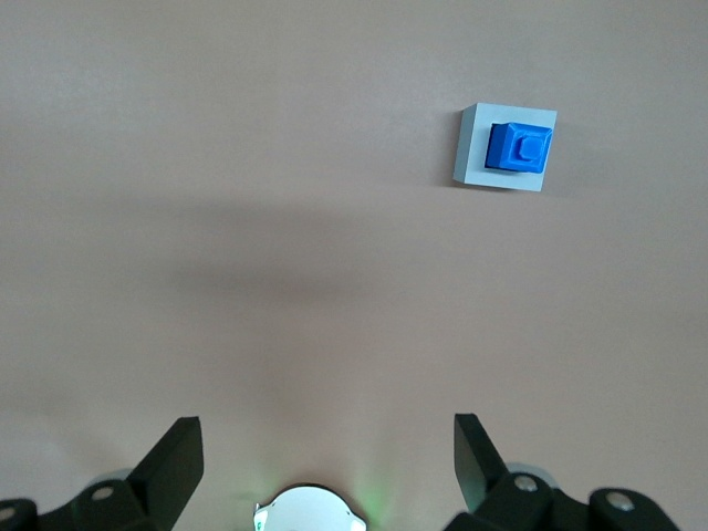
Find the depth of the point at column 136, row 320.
Around 644 millimeters.
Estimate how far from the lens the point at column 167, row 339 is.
650 millimeters from the camera.
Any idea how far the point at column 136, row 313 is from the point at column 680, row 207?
About 792 millimeters apart.
